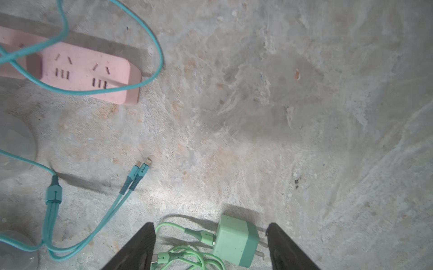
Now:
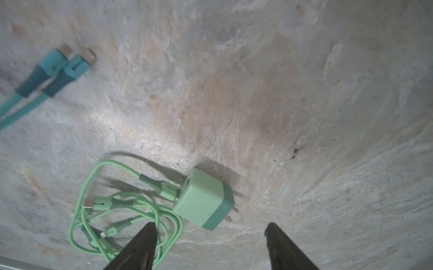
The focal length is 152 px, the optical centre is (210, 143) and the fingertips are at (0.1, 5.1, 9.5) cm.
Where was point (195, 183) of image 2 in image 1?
[224, 226]
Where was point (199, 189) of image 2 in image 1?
[228, 231]
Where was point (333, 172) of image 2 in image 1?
[341, 191]
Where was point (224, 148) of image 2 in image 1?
[239, 194]
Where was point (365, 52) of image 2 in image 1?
[311, 105]
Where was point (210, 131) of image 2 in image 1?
[225, 184]
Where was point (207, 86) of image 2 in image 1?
[215, 157]
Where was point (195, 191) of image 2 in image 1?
[226, 232]
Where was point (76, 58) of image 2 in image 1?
[142, 165]
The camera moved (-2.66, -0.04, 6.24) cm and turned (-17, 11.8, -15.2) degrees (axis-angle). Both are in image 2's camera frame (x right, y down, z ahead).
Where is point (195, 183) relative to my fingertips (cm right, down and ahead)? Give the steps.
Match in image 1: (224, 226)
Lens distortion: small, but non-square pixels can throw off triangulation
Depth ≈ 13.0 cm
Right of the camera ≈ -1.3 cm
Down from the camera ≈ 3.2 cm
Offset = (right, down, depth) - fingertips = (-1.3, 3.2, 13.0) - (0.1, 5.1, 9.5) = (-1.4, -1.9, 3.5) cm
Between the fingers? no
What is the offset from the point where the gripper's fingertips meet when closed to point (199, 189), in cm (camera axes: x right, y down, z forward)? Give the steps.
Match in image 1: (228, 231)
Lens distortion: small, but non-square pixels can throw off triangulation
Depth ≈ 13.0 cm
Right of the camera ≈ -0.9 cm
Down from the camera ≈ 3.7 cm
Offset = (right, down, depth) - fingertips = (-0.9, 3.7, 13.0) - (0.1, 5.1, 9.5) = (-1.0, -1.4, 3.5) cm
Between the fingers? no
